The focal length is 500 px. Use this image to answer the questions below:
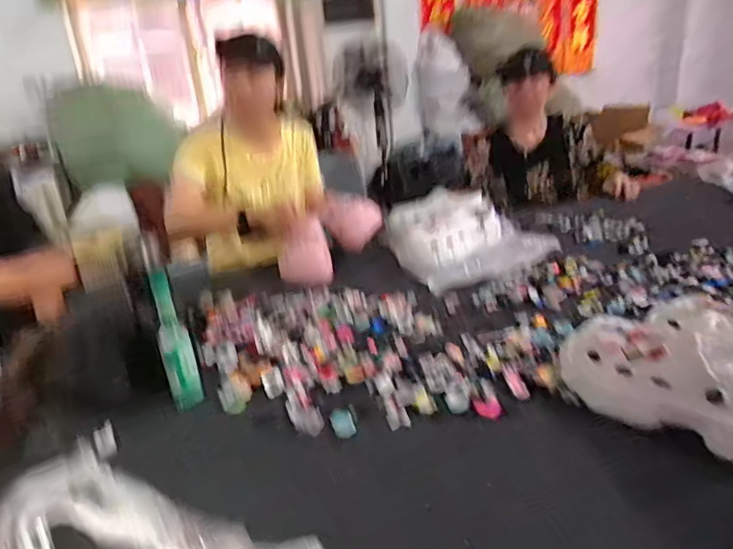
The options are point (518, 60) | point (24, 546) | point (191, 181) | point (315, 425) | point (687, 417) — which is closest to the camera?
point (24, 546)

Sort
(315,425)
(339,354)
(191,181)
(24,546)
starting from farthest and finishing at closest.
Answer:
(191,181)
(339,354)
(315,425)
(24,546)

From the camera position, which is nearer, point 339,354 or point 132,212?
point 339,354

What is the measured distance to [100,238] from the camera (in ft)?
8.573

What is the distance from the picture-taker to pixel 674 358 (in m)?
0.525

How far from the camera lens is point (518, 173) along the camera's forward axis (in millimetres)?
1773

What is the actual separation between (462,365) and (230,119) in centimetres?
86.7

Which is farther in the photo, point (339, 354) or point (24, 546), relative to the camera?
point (339, 354)

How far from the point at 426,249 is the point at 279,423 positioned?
1.708 ft

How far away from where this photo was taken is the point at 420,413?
0.624m

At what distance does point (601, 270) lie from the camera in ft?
3.094

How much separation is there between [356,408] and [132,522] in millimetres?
298

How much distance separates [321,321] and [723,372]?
552mm

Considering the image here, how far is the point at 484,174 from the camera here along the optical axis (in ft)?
5.629

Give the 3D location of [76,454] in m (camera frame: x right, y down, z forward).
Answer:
(-0.304, 0.189, 0.525)

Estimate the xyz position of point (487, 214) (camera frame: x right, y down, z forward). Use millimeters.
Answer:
(273, -136, 1118)

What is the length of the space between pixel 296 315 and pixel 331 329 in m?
0.080

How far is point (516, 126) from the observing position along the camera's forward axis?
173.5 cm

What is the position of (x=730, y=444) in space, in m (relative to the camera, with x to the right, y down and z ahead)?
(0.362, 0.169, 0.494)

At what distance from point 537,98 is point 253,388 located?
140.1cm

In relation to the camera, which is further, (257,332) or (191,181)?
(191,181)

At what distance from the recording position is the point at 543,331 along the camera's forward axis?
0.754 metres

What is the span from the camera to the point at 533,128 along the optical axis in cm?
169.6
